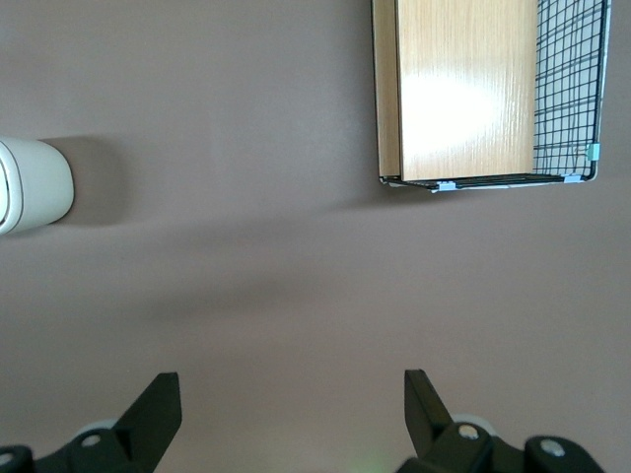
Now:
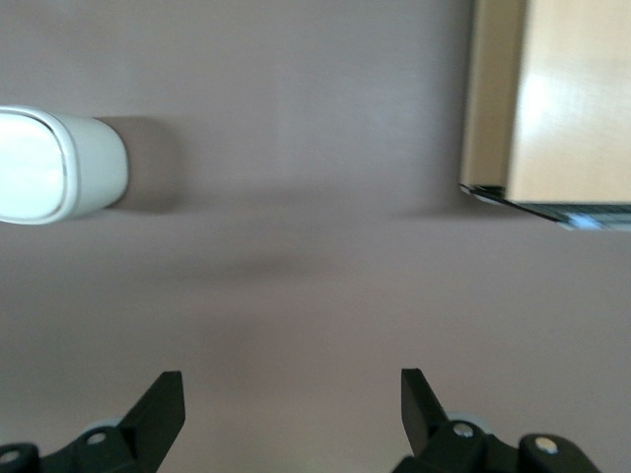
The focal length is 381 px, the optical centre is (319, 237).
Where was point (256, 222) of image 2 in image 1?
[199, 225]
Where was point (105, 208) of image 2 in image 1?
[52, 223]
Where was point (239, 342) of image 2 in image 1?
[193, 341]
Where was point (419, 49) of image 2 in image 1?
[330, 61]
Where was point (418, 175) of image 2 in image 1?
[341, 171]
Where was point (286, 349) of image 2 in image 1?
[238, 343]
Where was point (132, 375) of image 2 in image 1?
[92, 385]
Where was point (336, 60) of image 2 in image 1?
[258, 75]
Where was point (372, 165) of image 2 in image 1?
[299, 165]
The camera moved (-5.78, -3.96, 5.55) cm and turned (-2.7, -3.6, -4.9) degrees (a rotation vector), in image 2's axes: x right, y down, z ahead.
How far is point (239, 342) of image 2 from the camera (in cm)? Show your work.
Same point in image 1: (193, 341)
Lens distortion: small
Without the rotation = (193, 341) rotated by (2.7, 3.6, 4.9) degrees = (213, 310)
Shift in y = 310 − 342 = -32 px
Pixels from centre = 310 − 237 = 73 px
Depth = (focal length × move down − pixels from centre × move ahead) ÷ shift = (381 × (-3.96) − 73 × 5.55) ÷ (-32) = (-1508.76 − 405.15) ÷ (-32) = -1913.91 ÷ (-32) = 59.8 cm
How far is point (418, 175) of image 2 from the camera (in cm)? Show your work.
Same point in image 1: (341, 171)
Lens distortion: small
Without the rotation = (341, 171) rotated by (2.7, 3.6, 4.9) degrees = (372, 155)
Shift in x = 372 − 418 = -46 px
Pixels from centre = 372 − 319 = 53 px
Depth = (focal length × move right − pixels from centre × move ahead) ÷ shift = (381 × (-5.78) − 53 × 5.55) ÷ (-46) = (-2202.18 − 294.15) ÷ (-46) = -2496.33 ÷ (-46) = 54.3 cm
